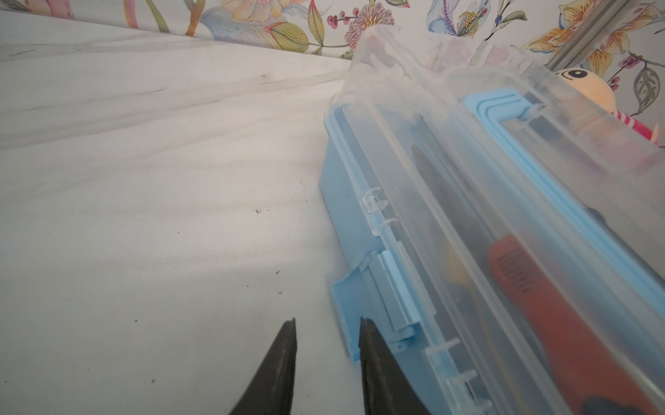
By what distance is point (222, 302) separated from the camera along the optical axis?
0.151m

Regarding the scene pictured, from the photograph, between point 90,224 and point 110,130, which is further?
point 110,130

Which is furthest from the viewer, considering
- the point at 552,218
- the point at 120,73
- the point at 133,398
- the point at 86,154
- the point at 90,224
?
the point at 120,73

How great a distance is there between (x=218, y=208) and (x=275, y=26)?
1.082ft

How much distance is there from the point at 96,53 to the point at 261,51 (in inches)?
7.44

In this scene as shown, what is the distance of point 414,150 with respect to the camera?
11.6 centimetres

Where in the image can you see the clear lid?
[468, 162]

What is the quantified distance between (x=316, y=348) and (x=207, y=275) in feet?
0.281

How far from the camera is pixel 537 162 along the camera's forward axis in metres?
0.091

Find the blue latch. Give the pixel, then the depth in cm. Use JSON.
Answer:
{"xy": [373, 287], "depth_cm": 11.6}

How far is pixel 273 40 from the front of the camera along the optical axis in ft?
1.280

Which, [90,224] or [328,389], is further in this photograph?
[90,224]

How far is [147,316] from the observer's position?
0.138m

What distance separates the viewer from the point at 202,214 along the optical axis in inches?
7.13

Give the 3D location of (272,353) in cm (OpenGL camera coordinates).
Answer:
(-1.8, -4.5, -7.4)

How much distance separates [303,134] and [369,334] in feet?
0.711

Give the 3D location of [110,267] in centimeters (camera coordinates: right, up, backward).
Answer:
(-13.9, -3.9, -14.8)

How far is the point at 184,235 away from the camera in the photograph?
16.9 cm

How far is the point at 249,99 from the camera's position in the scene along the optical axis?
0.276 meters
